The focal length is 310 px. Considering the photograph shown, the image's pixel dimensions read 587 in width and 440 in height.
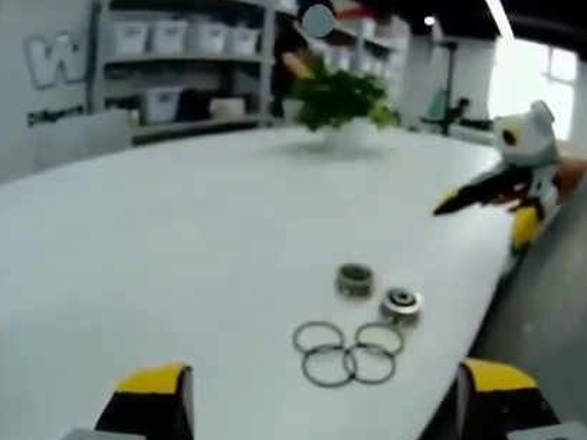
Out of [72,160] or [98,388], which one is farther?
[72,160]

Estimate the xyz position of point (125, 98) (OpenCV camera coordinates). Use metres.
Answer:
(-1.457, -1.039, 2.212)

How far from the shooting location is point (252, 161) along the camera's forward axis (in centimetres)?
84.1

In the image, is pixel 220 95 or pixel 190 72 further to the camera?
pixel 220 95

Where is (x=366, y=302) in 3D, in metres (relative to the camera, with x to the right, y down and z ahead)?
(0.074, 0.086, 0.303)

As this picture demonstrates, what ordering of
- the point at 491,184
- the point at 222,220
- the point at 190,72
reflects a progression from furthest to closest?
the point at 190,72 > the point at 222,220 > the point at 491,184

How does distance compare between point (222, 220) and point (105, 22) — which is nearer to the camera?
point (222, 220)

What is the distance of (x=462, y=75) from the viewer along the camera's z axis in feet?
13.72

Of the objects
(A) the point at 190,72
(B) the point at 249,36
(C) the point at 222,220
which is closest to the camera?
(C) the point at 222,220

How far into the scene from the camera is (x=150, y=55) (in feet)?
5.72

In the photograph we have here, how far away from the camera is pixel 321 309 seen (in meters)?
0.29

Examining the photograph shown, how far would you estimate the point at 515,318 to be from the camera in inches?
10.68

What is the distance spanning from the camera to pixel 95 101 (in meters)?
1.71

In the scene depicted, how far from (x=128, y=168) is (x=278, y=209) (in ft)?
1.71

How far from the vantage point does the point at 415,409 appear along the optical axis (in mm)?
183

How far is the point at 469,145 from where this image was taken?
60.49 inches

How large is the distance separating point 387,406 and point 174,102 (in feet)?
8.38

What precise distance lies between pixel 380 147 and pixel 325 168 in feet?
1.50

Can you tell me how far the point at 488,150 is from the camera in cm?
149.2

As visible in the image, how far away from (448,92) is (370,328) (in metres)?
2.14

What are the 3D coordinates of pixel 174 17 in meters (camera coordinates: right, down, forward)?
(-1.084, -1.774, 2.137)

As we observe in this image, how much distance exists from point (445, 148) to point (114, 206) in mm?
1337

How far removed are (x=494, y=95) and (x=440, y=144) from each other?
3.84 meters
